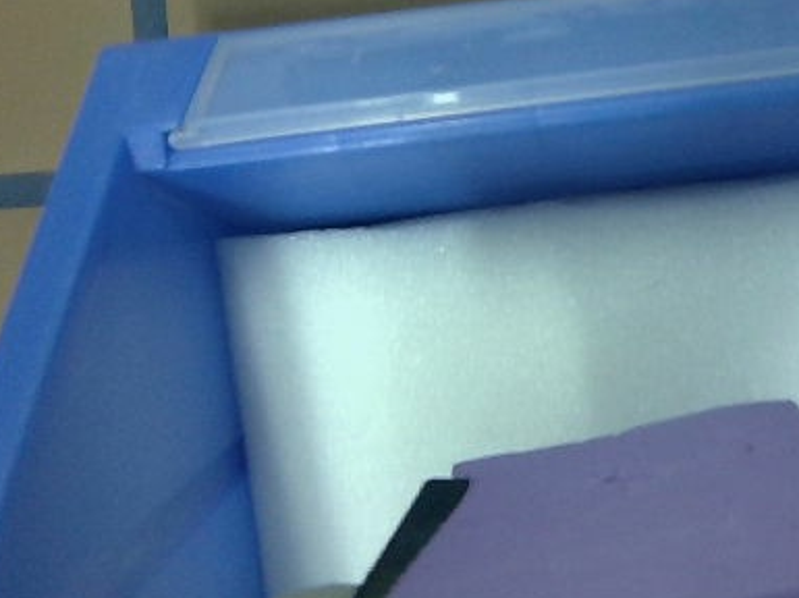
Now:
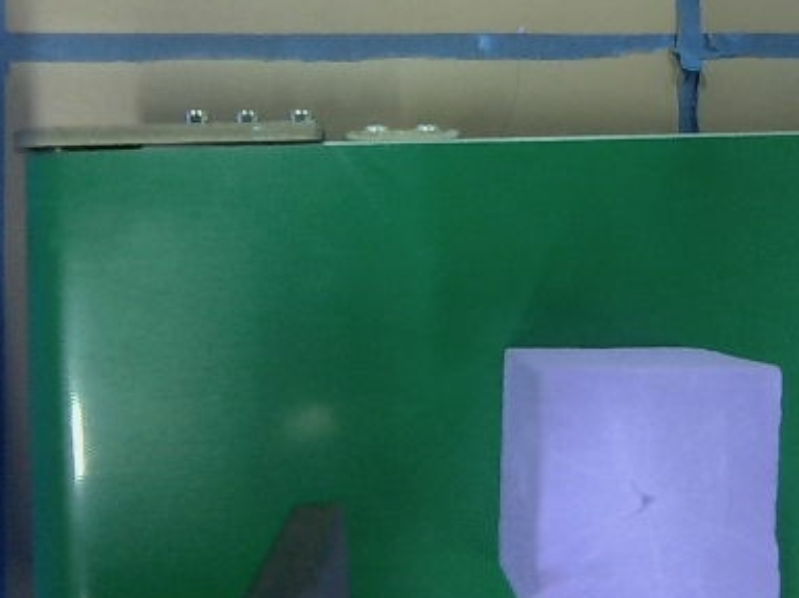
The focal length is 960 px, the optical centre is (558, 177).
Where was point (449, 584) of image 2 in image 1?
out of view
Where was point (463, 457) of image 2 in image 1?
out of view
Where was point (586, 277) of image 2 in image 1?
out of view
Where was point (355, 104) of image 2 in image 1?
out of view
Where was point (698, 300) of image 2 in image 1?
out of view
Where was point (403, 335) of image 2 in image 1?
out of view
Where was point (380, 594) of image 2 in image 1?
out of view
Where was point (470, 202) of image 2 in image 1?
out of view
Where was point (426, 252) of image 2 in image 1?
out of view
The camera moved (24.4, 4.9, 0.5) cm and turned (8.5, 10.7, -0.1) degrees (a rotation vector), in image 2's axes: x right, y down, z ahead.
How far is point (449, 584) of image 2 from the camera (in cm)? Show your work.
Same point in image 1: out of view, so can't triangulate
Depth by eye ≈ 26.5 cm
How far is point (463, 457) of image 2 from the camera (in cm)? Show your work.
Same point in image 1: out of view, so can't triangulate
Depth by eye ≈ 26.9 cm
